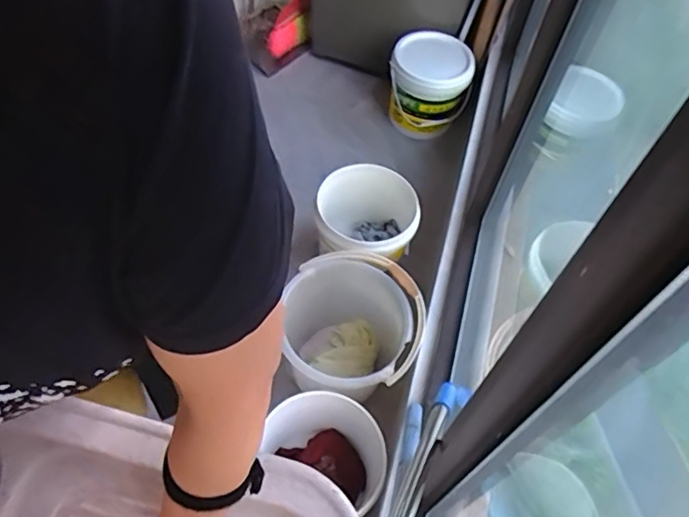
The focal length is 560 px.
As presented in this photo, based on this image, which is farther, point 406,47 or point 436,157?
point 436,157

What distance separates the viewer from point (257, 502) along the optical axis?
54.7 centimetres

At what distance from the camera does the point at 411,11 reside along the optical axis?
1.931 m

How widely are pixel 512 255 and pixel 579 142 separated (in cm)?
51.1

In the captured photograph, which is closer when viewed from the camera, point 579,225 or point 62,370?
point 62,370

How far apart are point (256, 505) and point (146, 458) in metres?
0.117

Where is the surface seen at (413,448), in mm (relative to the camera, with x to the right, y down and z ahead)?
(113, 313, 928)

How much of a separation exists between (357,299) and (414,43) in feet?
2.815

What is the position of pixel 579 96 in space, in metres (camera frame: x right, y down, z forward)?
(0.713, -0.491, 1.710)

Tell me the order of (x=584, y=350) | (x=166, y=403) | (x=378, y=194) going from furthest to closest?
(x=378, y=194), (x=166, y=403), (x=584, y=350)

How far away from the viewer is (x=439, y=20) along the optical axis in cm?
186.6

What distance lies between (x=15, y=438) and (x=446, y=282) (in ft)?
3.033

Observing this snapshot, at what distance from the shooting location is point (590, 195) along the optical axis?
1.780 meters

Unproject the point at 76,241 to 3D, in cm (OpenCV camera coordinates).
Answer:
(-10.4, -0.7, 22.0)

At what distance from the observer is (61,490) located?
0.557 m

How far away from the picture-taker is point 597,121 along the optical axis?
1.693 m

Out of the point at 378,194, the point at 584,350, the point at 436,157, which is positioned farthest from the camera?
the point at 436,157

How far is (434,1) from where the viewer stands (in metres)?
1.860

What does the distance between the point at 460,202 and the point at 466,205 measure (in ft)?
0.091

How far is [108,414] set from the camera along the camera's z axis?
0.563 m

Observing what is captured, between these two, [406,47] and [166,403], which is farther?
[406,47]

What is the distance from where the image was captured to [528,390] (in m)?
0.575

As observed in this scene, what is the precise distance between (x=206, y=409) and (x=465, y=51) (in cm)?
163.0
